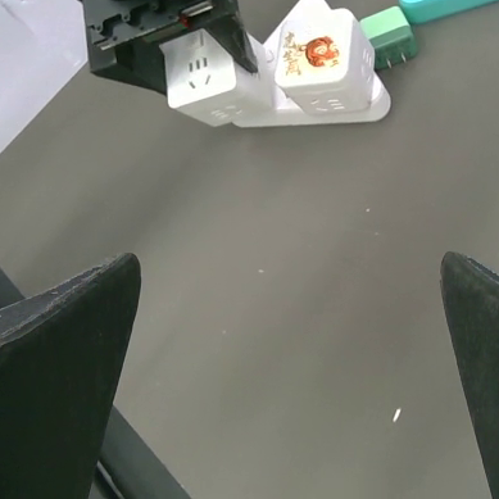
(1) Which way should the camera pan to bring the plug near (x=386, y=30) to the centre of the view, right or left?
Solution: Right
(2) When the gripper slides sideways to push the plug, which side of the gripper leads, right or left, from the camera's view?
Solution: Right
